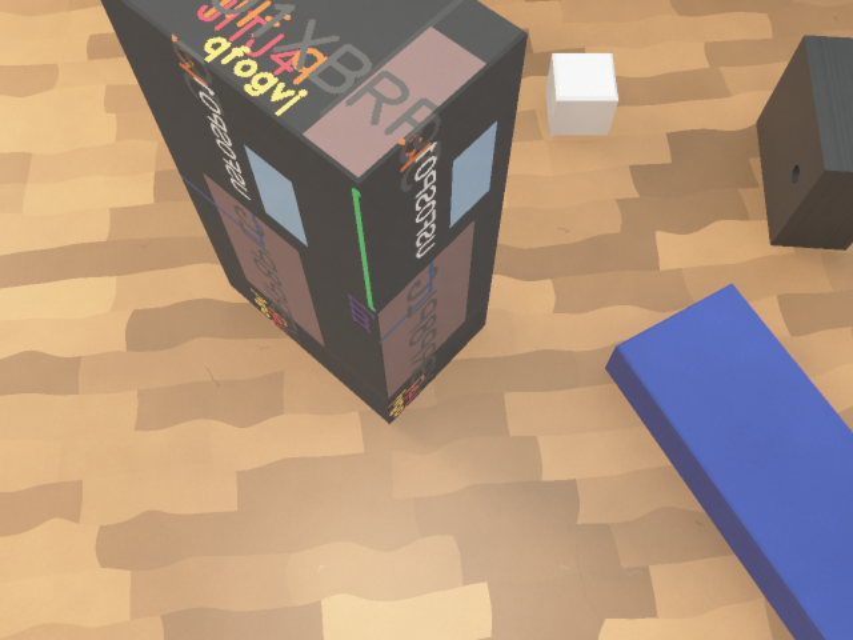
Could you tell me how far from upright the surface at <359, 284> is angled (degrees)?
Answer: 0
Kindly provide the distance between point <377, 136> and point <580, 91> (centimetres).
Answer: 19.5
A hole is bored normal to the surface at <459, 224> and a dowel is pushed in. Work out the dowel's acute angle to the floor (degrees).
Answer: 0
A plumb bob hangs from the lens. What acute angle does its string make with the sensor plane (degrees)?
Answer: 65
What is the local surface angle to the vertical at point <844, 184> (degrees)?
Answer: 0
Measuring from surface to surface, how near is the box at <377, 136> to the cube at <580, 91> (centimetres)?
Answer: 8.9
